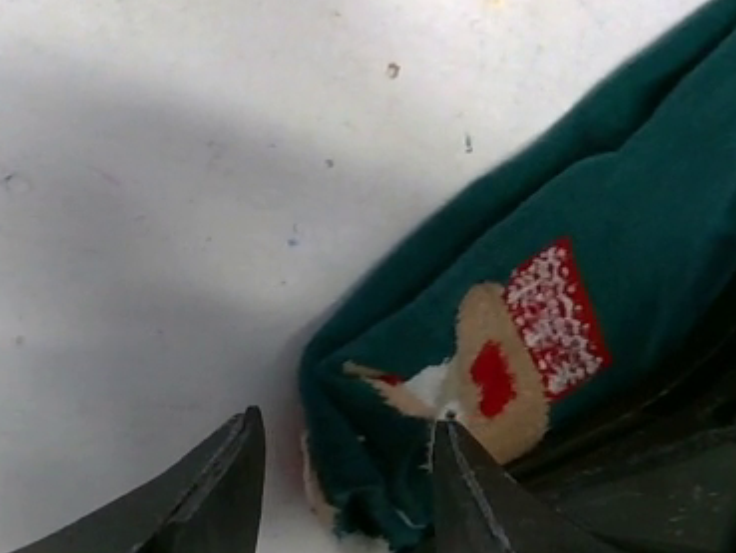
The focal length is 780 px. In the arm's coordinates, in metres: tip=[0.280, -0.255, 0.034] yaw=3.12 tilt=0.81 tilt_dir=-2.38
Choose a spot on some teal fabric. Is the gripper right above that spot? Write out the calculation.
Teal fabric: pixel (707, 144)
Going straight down, the gripper lands at: (309, 408)
Error right in the image: about 0.118 m
Error up in the image: about 0.047 m
Image right, in the arm's axes = (cos(yaw), sin(yaw)) = (cos(3.12), sin(3.12)) = (-1.000, 0.022)
Image up, in the arm's axes = (-sin(yaw), cos(yaw)) = (-0.022, -1.000)
Move = error right * image right + error up * image up = 0.118 * (-1.000, 0.022) + 0.047 * (-0.022, -1.000) = (-0.119, -0.044) m
Goal = tip + move = (0.280, -0.255) + (-0.119, -0.044) = (0.161, -0.299) m
Distance to move = sqrt((-0.119)^2 + (-0.044)^2) = 0.127 m
Lined up (within 0.02 m)? 0.127 >= 0.02, so no
